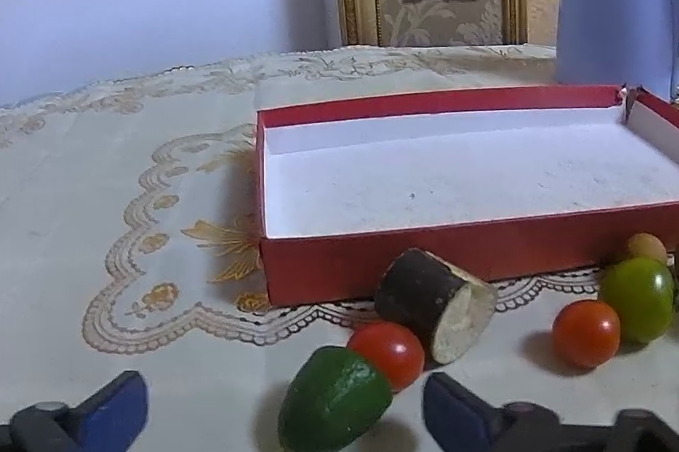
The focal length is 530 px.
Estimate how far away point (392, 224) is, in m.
0.283
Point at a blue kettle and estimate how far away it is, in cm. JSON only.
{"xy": [622, 17], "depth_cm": 41.7}
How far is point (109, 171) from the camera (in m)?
0.410
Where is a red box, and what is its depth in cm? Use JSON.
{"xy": [504, 180], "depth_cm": 31.6}
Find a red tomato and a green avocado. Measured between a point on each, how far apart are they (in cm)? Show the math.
Red tomato: at (586, 328), depth ≈ 17.4 cm
Green avocado: at (338, 396), depth ≈ 15.7 cm
Gap in the image plane ≈ 9.8 cm
Depth gap = 17.4 - 15.7 = 1.7 cm
Distance = sqrt(gap in the image plane^2 + depth gap^2) = sqrt(9.8^2 + 1.7^2) = 9.9 cm
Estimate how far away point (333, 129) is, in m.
0.386
